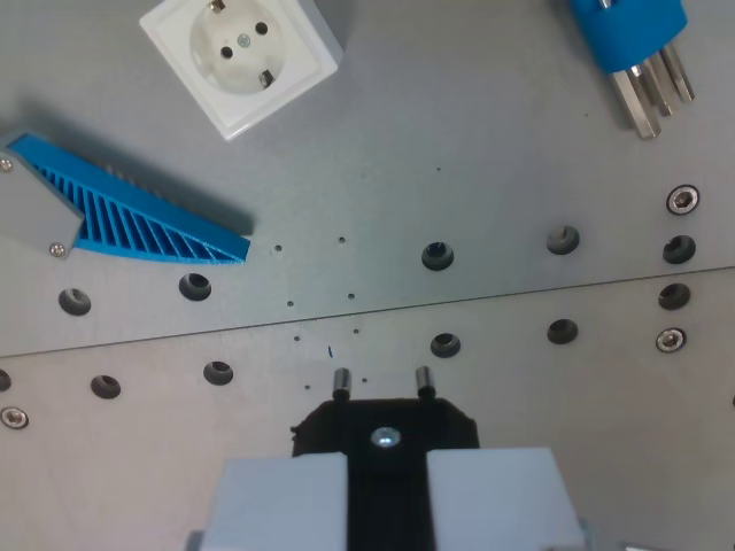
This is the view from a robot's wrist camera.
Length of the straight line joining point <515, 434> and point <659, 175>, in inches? ~7.4 in
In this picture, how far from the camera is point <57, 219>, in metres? ~0.339 m
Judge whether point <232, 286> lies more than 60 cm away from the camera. No
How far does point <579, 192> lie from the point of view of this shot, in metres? ~0.383 m
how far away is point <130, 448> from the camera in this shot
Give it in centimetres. ~45.7 cm
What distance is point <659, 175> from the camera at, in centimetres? ~38.0 cm
